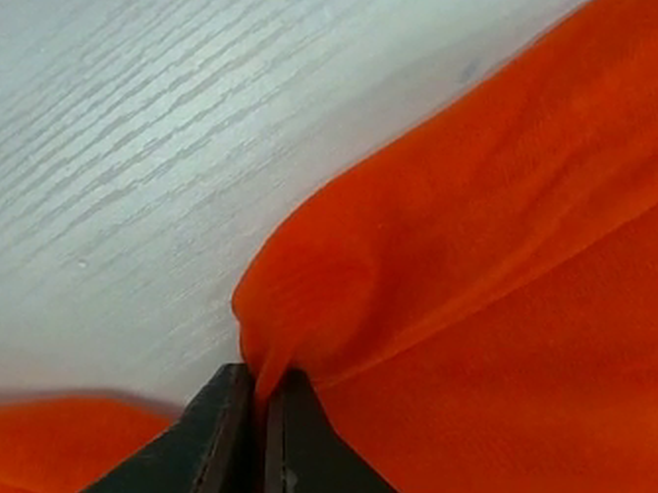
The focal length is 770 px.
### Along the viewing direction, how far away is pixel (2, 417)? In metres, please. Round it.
Approximately 0.15 m.

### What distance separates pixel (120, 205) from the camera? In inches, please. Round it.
Approximately 6 in.

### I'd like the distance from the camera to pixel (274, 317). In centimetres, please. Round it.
Approximately 14 cm.

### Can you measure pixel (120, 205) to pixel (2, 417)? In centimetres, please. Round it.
Approximately 5 cm.

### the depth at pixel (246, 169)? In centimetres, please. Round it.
Approximately 14 cm.

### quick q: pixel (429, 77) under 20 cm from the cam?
Yes.

